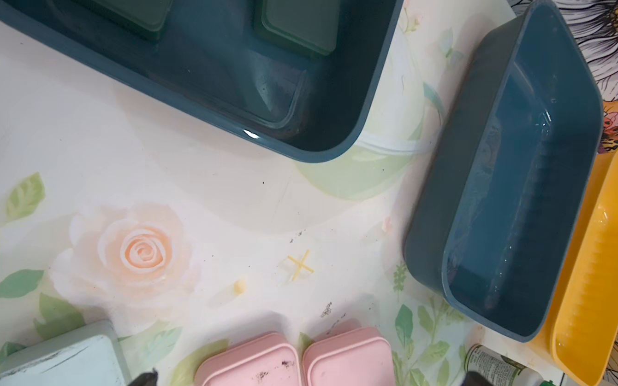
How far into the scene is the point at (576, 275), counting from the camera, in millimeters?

599 mm

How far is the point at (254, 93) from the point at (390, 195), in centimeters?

18.0 cm

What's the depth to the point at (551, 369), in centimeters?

56.8 cm

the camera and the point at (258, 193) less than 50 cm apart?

yes

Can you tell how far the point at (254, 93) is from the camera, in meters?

0.269 m

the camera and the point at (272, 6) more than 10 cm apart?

yes

